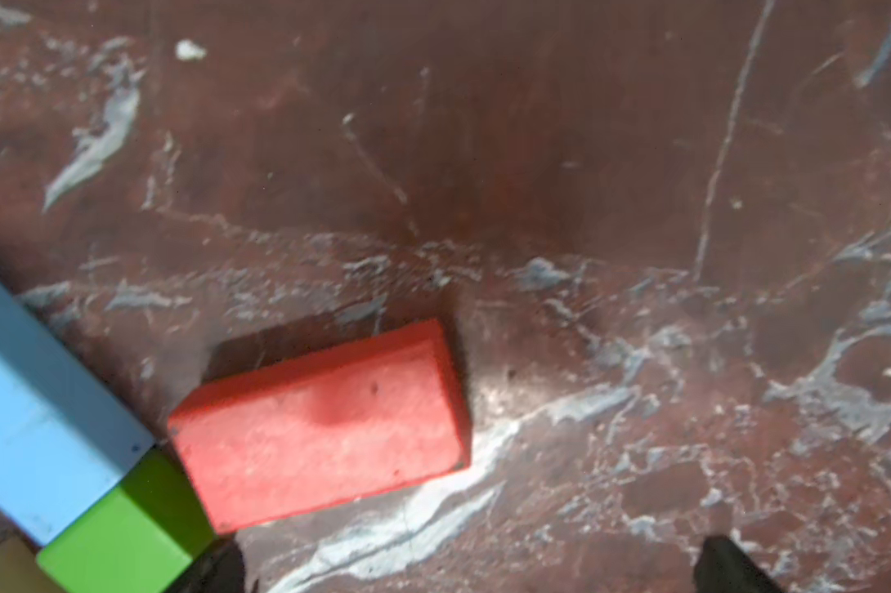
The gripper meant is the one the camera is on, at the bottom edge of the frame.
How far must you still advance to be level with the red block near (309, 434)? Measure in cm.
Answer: 2.7 centimetres
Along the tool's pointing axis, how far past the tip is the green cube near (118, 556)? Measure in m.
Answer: 0.021 metres
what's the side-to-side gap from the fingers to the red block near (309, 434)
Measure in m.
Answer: 0.035 metres left
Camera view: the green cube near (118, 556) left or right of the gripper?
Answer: left
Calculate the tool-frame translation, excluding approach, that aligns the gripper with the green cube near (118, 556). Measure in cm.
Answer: 8.2 centimetres left; 2.8 centimetres down
